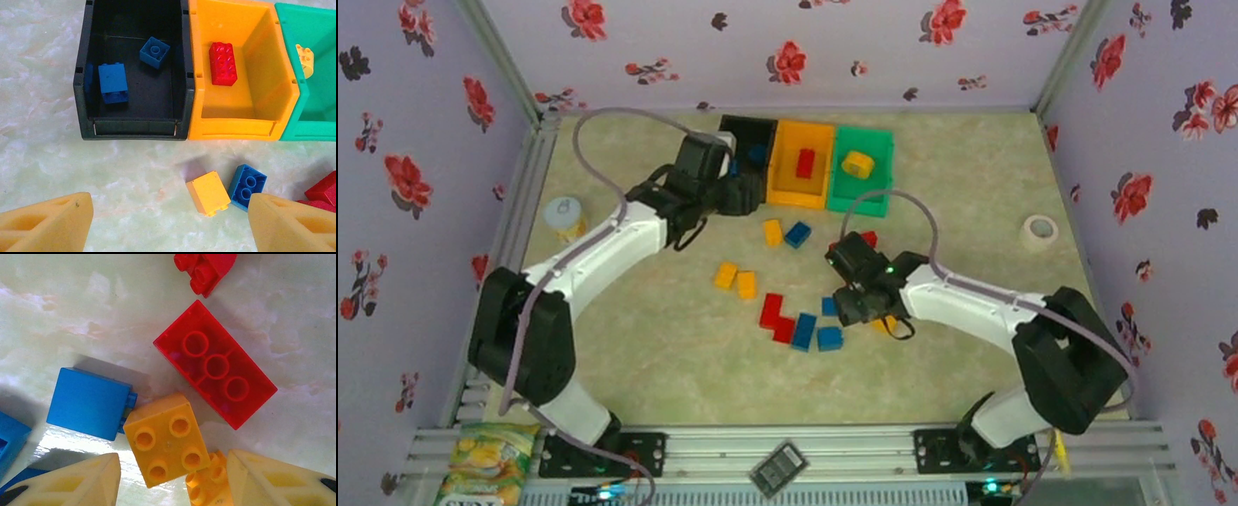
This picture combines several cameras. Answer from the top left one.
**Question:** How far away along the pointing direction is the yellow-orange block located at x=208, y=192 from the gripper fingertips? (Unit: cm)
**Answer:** 9.4 cm.

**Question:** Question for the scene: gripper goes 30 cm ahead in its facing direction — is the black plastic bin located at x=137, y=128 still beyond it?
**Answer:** No.

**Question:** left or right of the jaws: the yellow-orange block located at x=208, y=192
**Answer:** Right.

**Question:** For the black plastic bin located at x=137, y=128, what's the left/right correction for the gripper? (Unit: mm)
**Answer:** Left: 39 mm.

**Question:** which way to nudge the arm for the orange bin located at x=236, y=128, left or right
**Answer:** Right.

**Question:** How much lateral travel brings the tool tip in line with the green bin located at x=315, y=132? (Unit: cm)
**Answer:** Right: 18.6 cm.

